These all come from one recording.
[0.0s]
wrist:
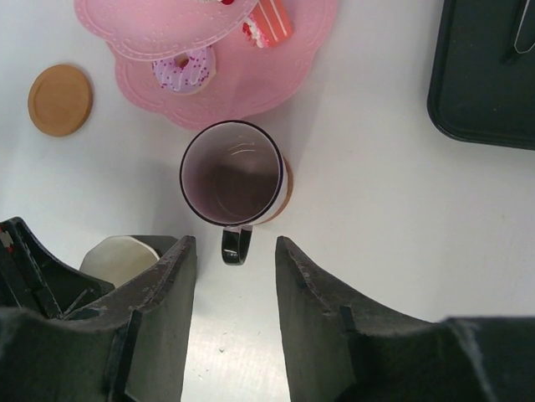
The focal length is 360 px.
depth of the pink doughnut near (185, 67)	37.3 cm
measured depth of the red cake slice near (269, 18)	36.0 cm
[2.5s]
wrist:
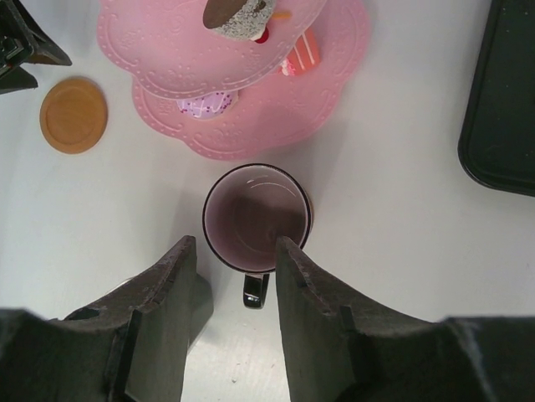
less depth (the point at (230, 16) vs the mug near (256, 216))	The point at (230, 16)
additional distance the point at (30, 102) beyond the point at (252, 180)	8.3 cm
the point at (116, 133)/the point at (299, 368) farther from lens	The point at (116, 133)
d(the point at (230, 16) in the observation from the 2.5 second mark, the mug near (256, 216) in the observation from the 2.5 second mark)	19.6 cm
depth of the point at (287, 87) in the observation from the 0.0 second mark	37.3 cm
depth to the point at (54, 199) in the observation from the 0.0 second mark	42.5 cm
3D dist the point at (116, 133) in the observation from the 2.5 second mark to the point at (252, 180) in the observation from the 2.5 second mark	18.5 cm
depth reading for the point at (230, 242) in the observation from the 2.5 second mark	33.5 cm
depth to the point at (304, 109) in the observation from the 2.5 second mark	37.0 cm
